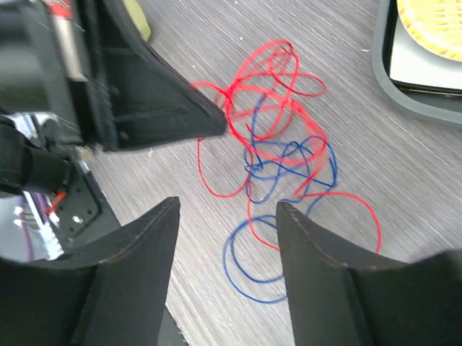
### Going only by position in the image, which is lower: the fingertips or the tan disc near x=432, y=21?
the fingertips

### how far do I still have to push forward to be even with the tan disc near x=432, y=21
144 mm

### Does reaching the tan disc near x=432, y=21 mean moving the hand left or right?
right

